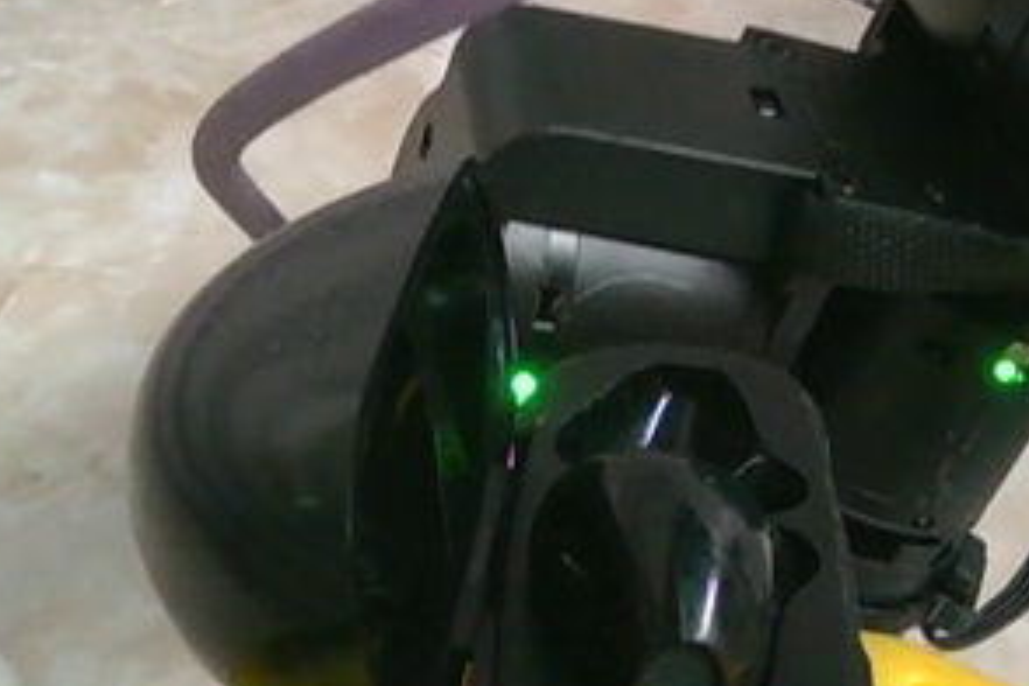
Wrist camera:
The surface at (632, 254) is 8.5 inches above the work surface.
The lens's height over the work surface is 13.5 inches.
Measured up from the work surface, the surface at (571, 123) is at 9.4 inches.
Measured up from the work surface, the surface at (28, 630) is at 0.0 inches.
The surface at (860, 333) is 7.9 inches above the work surface.
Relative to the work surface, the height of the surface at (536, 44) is 9.4 inches.
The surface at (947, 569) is 5.8 inches above the work surface.
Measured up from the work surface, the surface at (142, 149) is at 0.0 inches.
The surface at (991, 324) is 8.3 inches above the work surface.
